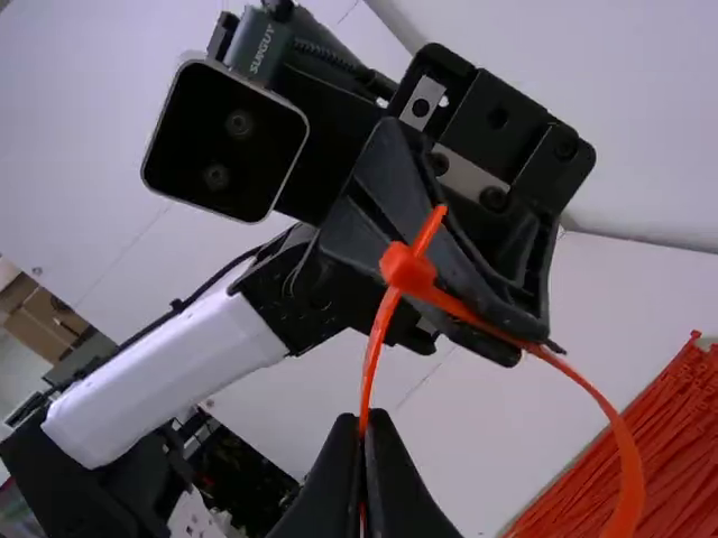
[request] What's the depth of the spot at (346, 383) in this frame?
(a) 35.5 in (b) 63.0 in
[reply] (a) 35.5 in
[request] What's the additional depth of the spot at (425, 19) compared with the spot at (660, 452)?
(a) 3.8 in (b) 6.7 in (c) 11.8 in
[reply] (c) 11.8 in
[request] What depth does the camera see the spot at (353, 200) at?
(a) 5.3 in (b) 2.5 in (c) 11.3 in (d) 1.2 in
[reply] (a) 5.3 in
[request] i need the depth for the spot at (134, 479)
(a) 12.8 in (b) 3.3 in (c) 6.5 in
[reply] (a) 12.8 in
